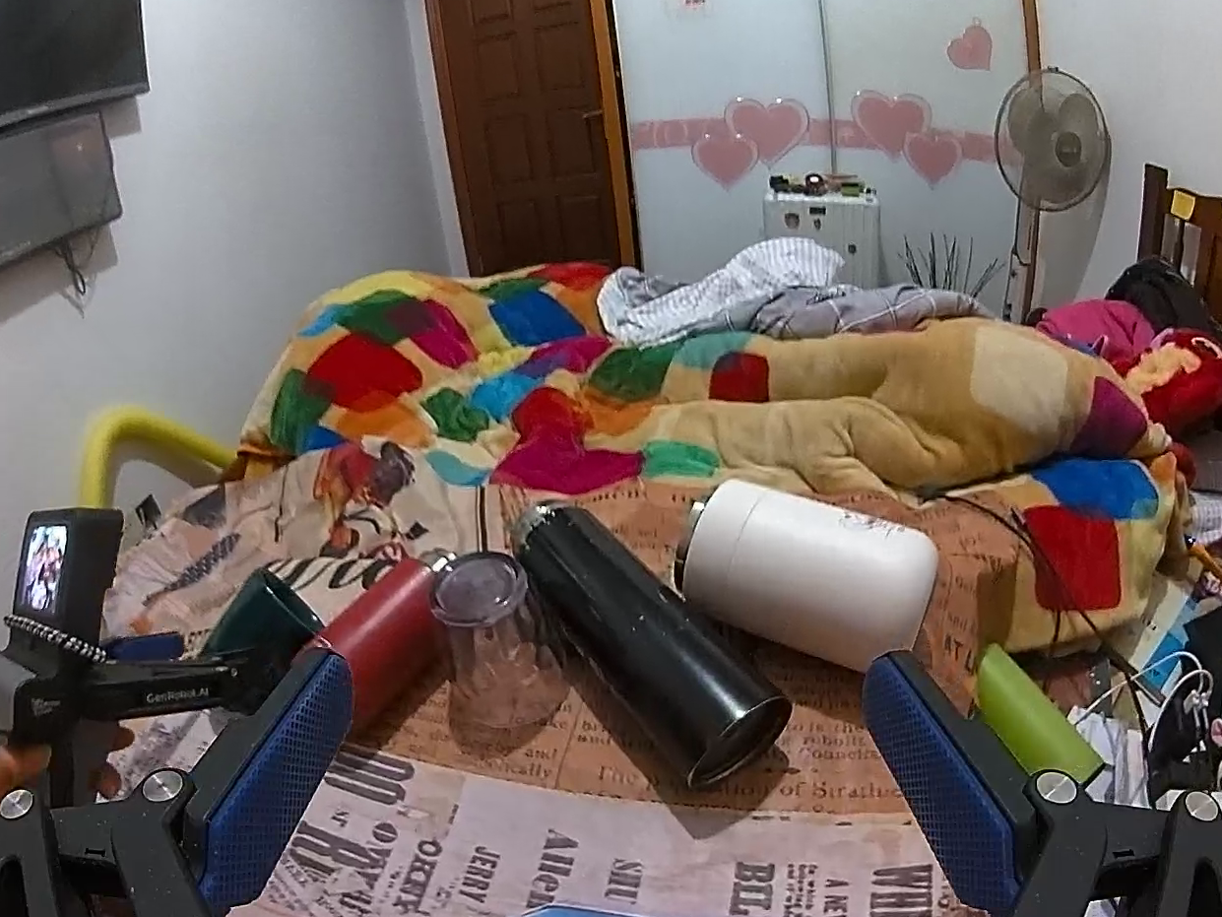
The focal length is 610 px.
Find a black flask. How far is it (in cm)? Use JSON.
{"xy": [652, 634], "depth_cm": 29.6}
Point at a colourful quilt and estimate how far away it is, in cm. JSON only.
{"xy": [622, 388], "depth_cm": 83.9}
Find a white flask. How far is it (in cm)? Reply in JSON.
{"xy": [809, 570], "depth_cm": 29.9}
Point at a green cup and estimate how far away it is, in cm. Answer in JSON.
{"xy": [268, 620], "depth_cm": 33.7}
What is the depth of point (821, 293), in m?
0.808
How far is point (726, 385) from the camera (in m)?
0.786
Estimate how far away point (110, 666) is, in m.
0.206
